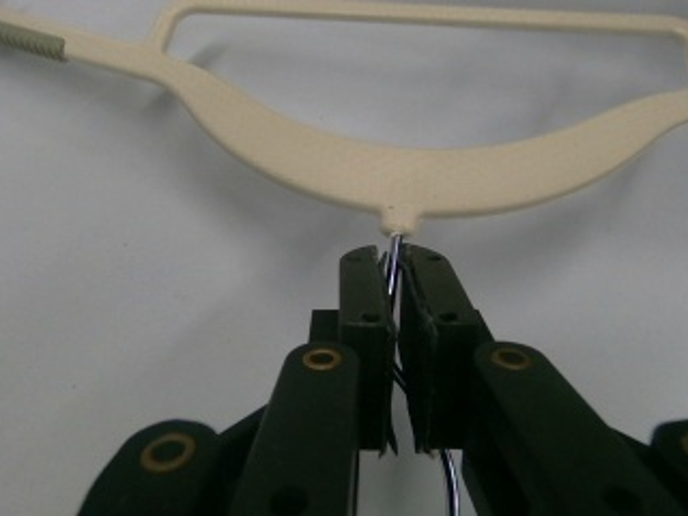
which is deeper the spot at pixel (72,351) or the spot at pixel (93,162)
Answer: The spot at pixel (93,162)
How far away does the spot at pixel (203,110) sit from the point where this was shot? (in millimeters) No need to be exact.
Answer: Roughly 105 mm
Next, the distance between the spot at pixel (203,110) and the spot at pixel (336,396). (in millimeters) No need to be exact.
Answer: Roughly 73 mm
